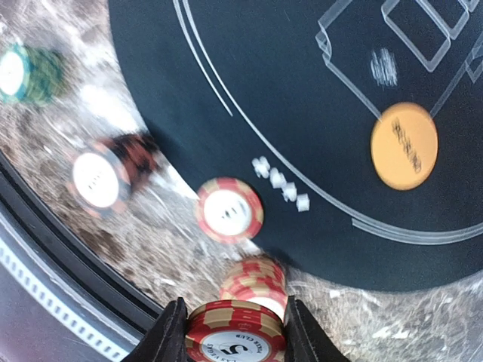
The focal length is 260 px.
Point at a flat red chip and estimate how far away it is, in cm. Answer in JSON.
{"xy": [229, 210], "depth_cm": 15.0}
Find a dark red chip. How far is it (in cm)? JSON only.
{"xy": [98, 181], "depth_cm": 11.7}
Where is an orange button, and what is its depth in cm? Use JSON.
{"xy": [404, 145], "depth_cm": 13.0}
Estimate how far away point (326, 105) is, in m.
0.132
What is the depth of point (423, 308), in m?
0.168
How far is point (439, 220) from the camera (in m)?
0.143
